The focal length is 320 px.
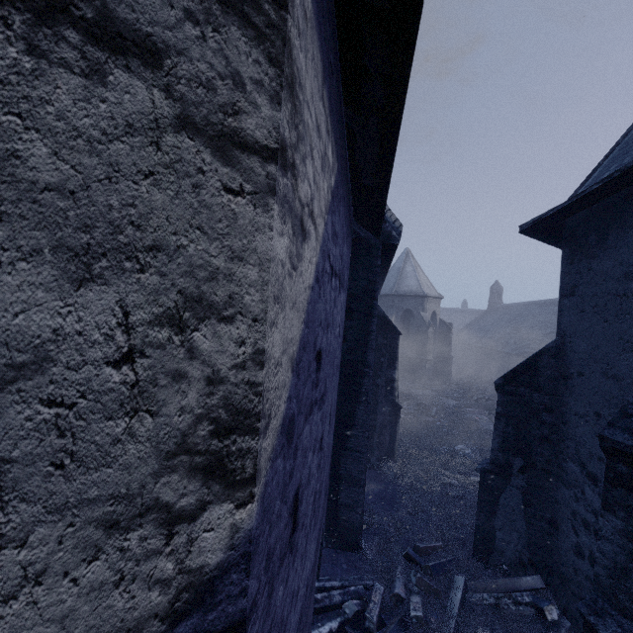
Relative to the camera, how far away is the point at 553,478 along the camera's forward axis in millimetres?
5891

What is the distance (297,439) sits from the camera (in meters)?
1.92

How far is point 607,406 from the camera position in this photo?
4.77 metres

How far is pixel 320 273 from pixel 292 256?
3.26ft

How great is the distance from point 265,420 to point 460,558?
300 inches

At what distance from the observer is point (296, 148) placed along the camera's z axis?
4.65 feet

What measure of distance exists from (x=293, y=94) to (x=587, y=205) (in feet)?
20.3

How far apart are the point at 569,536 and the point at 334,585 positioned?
423cm

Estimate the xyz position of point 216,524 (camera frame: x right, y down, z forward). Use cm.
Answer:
(-34, 70, 106)

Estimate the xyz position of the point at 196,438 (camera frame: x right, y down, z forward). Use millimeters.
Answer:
(-382, 388, 1005)

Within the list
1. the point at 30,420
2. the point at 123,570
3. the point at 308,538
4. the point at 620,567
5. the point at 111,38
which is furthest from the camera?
the point at 620,567

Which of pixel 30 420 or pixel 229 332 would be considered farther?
pixel 229 332

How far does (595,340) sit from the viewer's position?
510cm

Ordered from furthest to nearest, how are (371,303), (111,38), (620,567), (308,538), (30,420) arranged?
(371,303) > (620,567) > (308,538) > (111,38) > (30,420)

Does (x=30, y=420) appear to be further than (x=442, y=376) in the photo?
No

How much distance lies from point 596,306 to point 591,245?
3.45 ft

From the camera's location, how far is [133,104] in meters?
0.86

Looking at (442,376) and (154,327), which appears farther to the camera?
(442,376)

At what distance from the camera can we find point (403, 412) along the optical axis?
17703 millimetres

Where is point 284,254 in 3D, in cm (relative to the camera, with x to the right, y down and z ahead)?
(-14, -26, 134)

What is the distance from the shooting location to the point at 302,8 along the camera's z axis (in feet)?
4.46

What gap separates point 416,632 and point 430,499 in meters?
4.20

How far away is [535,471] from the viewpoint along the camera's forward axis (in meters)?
6.05
